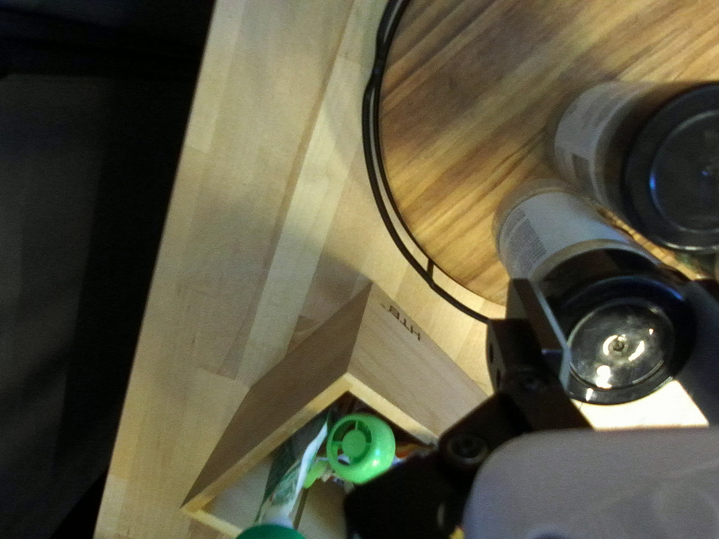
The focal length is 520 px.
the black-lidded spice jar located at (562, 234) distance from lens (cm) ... 18
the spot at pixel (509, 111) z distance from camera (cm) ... 28
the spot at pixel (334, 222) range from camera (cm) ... 34
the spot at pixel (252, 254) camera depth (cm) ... 35
